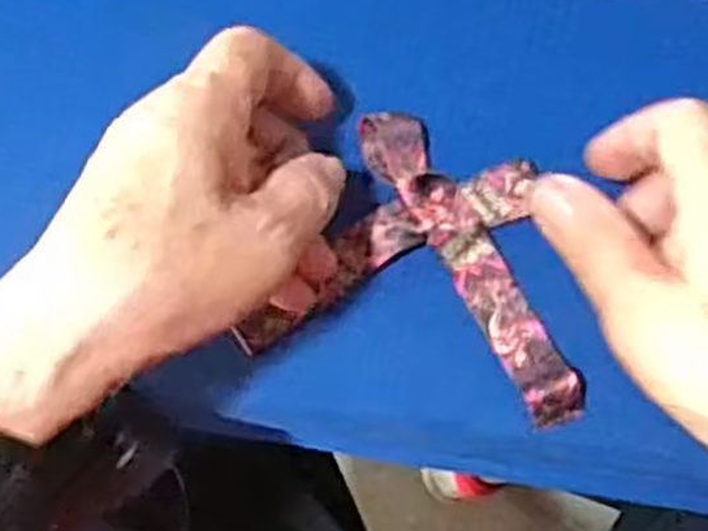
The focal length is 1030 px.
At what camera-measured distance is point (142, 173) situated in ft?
1.025

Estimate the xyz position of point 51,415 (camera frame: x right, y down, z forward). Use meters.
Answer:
(-0.085, 0.042, 0.293)

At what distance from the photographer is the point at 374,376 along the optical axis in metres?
0.387

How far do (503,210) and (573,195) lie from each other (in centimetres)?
4.9

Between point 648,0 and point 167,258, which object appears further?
point 648,0

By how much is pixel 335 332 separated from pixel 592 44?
15.8 cm

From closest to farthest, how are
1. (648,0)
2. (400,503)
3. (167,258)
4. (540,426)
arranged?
(167,258)
(540,426)
(648,0)
(400,503)

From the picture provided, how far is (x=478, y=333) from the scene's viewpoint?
38.5cm

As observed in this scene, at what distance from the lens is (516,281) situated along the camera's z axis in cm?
39.0

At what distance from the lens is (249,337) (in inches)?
15.26

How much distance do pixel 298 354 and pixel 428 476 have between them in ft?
2.259

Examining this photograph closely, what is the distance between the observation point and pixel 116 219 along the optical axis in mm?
302

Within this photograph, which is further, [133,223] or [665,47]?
[665,47]

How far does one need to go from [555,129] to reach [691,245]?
0.119m

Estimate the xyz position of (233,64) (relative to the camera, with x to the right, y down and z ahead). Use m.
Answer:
(-0.039, -0.065, 0.340)

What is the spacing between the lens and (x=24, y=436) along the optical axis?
0.291 meters

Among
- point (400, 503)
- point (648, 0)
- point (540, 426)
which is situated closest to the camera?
point (540, 426)

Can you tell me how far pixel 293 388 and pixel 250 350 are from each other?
2.1cm

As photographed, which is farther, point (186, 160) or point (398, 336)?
point (398, 336)

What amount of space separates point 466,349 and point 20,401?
0.545ft

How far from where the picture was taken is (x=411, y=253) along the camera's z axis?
1.282ft

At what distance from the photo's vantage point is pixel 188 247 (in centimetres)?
30.0

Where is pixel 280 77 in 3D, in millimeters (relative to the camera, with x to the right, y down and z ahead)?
(-26, -67, 373)
